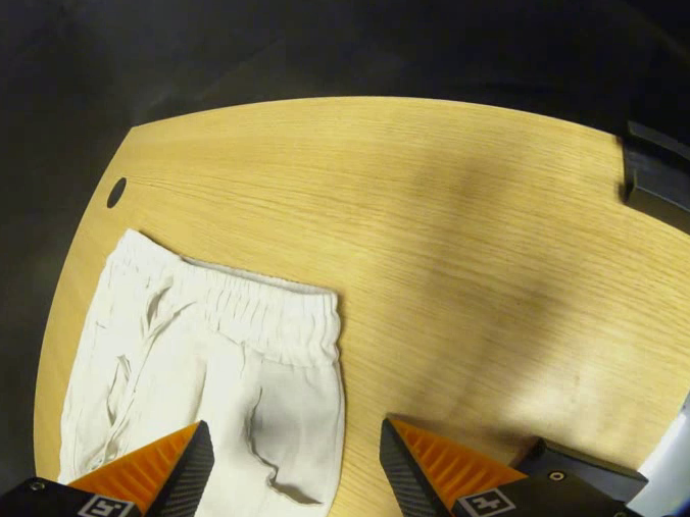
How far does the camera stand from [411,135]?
20.4cm

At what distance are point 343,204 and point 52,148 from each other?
1.793 feet

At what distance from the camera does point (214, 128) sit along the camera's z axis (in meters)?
0.325

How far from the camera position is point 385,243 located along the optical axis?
185mm

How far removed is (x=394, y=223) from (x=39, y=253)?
1.989 ft

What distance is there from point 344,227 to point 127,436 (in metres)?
0.276

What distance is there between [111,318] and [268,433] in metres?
0.230

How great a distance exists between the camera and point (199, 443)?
10.8 cm

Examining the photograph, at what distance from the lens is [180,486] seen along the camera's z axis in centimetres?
7.3

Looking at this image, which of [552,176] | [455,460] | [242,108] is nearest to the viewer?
[455,460]

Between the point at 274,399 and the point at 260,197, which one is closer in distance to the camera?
the point at 274,399

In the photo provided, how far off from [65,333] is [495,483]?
0.555 meters

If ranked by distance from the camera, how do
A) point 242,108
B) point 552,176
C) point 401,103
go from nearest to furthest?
point 552,176
point 401,103
point 242,108

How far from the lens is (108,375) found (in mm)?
242

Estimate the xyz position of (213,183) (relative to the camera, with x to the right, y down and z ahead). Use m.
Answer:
(-0.119, -0.083, 0.281)

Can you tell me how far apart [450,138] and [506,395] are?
6.65 inches

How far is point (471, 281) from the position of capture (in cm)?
15.7

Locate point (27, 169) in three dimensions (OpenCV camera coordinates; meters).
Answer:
(-0.515, -0.196, 0.333)

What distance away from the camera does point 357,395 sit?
6.28 inches

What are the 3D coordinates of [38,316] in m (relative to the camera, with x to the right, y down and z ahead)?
(-0.576, 0.111, 0.408)

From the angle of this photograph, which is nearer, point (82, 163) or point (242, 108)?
point (242, 108)

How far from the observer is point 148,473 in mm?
72

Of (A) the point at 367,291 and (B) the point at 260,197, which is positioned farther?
(B) the point at 260,197
